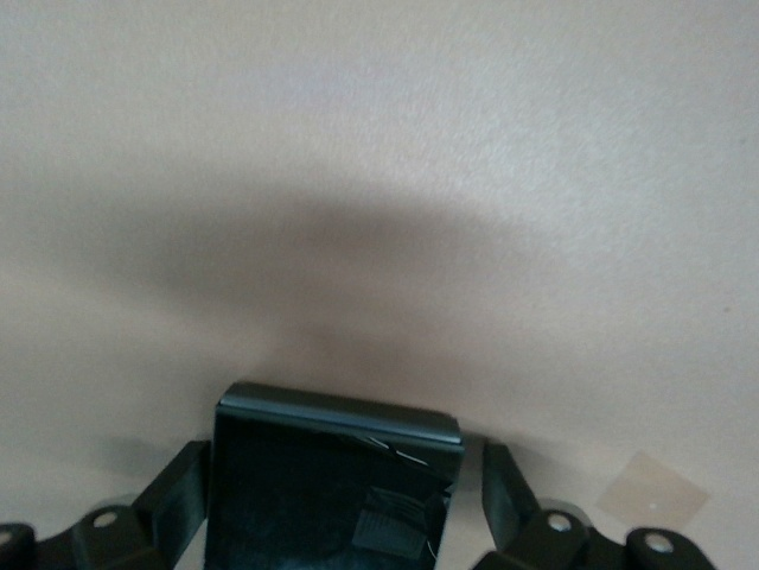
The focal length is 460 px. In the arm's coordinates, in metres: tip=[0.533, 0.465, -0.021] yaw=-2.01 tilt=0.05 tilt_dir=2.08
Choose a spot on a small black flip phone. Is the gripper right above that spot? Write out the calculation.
Small black flip phone: at (337, 476)
Where the gripper would land: (352, 454)
Gap right in the picture ≈ -0.002 m
Gap up in the picture ≈ 0.010 m (measured in the arm's xy plane; from this camera angle, the point appears below the landing spot)
Picture right, in the arm's axes = (cos(yaw), sin(yaw)) = (cos(-2.01), sin(-2.01)) = (-0.425, -0.905)
Picture up, in the arm's axes = (-sin(yaw), cos(yaw)) = (0.905, -0.425)
Move = gap right × picture right + gap up × picture up = -0.002 × (-0.425, -0.905) + 0.010 × (0.905, -0.425) = (0.010, -0.002) m
Goal = tip + move = (0.533, 0.465) + (0.010, -0.002) = (0.543, 0.463) m
Length of the move = √(0.010² + (-0.002)²) = 0.010 m
Lined up (within 0.02 m)? 0.010 < 0.02, so yes
